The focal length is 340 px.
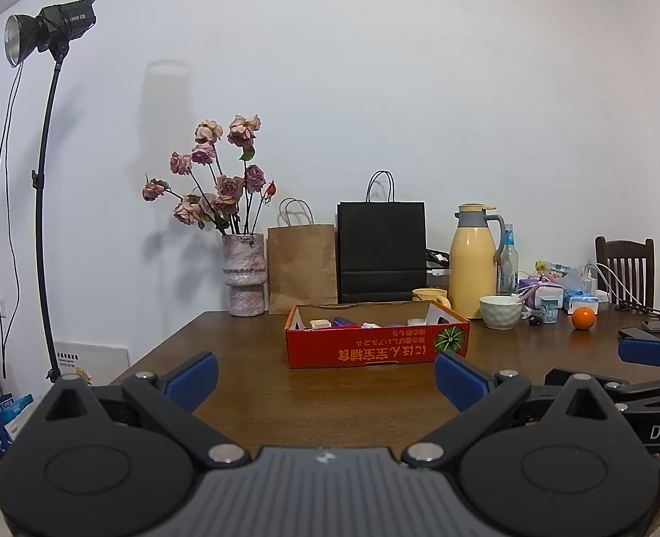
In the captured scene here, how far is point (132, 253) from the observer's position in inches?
41.17

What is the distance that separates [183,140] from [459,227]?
3.026 feet

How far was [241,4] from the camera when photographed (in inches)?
38.42

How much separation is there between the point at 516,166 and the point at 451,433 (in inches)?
49.77

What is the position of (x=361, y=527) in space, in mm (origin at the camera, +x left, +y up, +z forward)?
(-5, -39, 41)

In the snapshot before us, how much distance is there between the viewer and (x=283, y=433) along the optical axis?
0.366m

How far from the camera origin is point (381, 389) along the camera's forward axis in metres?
0.478

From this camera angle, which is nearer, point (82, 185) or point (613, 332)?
point (613, 332)

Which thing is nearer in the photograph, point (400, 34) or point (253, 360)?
point (253, 360)

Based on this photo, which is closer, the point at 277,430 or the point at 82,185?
the point at 277,430

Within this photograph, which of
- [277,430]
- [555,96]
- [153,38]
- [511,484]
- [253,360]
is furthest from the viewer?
[555,96]

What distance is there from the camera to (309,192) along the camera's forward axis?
1052mm

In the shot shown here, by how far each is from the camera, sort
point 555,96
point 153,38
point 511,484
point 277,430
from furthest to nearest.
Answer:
1. point 555,96
2. point 153,38
3. point 277,430
4. point 511,484

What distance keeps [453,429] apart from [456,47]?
1.368 meters

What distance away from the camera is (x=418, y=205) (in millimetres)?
958

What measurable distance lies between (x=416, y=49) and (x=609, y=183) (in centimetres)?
101.3

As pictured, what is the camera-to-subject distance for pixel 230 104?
3.332 feet

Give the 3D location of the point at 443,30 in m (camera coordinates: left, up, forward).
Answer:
(-0.434, 0.909, 1.015)

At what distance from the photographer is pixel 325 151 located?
1043 millimetres

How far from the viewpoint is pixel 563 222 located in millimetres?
1095

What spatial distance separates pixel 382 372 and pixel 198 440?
51.3cm

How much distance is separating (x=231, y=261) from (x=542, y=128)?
4.062 feet

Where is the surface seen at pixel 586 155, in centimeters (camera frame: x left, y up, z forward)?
(-108.7, 48.0, 107.7)
